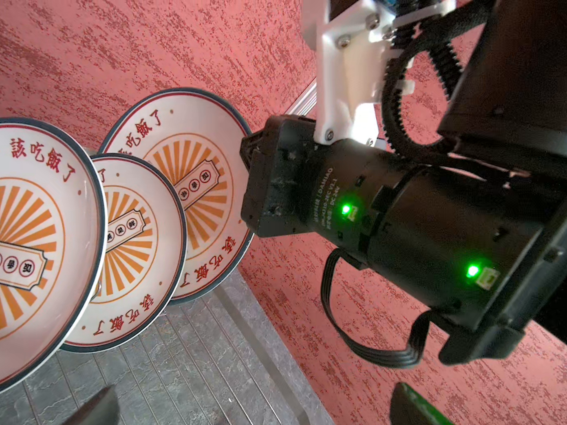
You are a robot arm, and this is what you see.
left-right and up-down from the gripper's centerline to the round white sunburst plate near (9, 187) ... 18 cm left / 3 cm up
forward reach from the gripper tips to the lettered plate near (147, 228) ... 19 cm
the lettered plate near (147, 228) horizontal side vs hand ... Left
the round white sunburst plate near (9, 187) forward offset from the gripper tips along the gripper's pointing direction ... 14 cm
